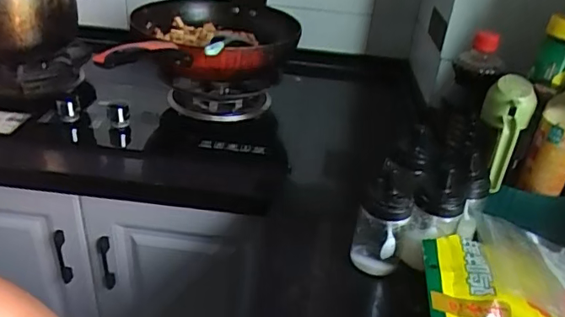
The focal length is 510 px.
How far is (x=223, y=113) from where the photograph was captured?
3.079 feet

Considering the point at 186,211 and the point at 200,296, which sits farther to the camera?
the point at 200,296

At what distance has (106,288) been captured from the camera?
0.87m

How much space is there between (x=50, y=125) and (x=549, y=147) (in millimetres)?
757

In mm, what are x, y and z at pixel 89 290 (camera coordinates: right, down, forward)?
(-330, 226, 875)

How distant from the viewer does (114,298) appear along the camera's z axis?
877mm

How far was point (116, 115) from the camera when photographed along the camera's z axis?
81.4 centimetres

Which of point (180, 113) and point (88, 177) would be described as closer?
point (88, 177)

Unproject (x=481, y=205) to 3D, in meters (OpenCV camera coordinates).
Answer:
(0.271, 0.064, 0.693)

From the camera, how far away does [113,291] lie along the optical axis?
0.87 metres

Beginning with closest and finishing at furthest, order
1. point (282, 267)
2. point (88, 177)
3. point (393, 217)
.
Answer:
point (393, 217), point (88, 177), point (282, 267)

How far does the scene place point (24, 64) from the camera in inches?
34.43

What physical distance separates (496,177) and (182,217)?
0.46 meters

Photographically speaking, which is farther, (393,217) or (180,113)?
(180,113)

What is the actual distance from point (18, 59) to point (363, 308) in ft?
2.30

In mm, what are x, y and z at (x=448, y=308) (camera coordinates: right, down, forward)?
(178, 161, 547)

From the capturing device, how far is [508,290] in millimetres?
555

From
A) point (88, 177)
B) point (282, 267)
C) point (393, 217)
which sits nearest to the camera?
point (393, 217)

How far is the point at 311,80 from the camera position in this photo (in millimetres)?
1306

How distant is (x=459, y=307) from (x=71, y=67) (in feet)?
2.63

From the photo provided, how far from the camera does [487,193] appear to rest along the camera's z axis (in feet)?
2.26

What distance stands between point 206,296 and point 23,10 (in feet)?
1.86

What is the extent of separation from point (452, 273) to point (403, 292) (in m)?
0.11
